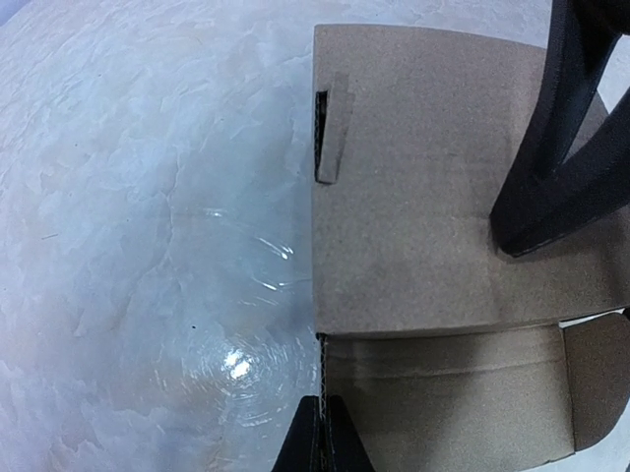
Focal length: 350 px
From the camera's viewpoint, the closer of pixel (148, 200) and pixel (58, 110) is pixel (148, 200).
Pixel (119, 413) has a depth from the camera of 0.118 m.
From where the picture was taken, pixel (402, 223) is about 0.077 m away.
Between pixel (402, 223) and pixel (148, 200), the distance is 0.126 m.
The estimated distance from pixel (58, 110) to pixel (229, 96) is 0.129 m.
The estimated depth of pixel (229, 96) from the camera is 0.174 m.
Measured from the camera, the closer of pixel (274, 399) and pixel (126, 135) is pixel (274, 399).
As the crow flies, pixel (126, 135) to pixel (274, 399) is 0.155 m.
